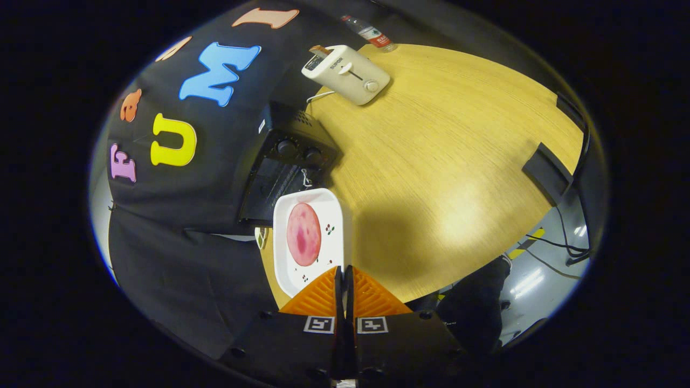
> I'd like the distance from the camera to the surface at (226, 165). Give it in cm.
74.8 centimetres
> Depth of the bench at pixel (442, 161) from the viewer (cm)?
24.1 centimetres
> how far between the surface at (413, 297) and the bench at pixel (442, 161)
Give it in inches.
10.0 inches
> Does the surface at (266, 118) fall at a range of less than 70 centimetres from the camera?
Yes
